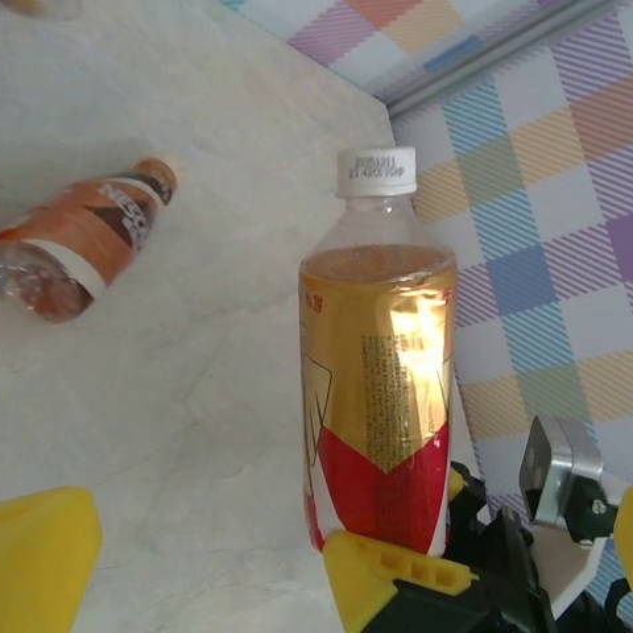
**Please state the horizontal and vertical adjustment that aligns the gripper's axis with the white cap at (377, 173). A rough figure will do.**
Right 1 cm and up 4 cm

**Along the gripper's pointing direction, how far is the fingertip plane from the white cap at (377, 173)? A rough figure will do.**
Approx. 12 cm

